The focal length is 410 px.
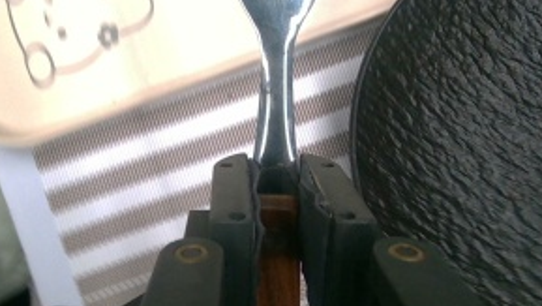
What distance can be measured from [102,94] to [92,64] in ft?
0.053

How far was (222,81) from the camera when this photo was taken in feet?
0.679

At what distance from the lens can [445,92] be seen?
0.205m

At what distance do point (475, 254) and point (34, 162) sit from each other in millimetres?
221

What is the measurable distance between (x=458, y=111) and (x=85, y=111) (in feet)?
0.604

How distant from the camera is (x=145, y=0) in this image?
0.204 meters

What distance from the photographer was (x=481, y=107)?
20.8 cm

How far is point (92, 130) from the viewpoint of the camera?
20.0 centimetres

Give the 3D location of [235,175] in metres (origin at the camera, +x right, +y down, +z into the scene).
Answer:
(-0.008, 0.005, 0.089)

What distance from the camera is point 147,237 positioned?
19.9 centimetres

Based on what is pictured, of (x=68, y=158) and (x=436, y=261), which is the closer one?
(x=436, y=261)

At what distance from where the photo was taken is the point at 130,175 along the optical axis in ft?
0.657

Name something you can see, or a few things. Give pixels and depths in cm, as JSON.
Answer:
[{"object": "fork", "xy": [276, 21], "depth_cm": 9.2}]

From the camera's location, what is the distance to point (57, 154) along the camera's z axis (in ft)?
0.648

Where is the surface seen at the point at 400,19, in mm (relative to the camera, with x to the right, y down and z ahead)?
(59, -61, 194)

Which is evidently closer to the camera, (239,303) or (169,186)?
(239,303)

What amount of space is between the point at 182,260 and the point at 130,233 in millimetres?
147
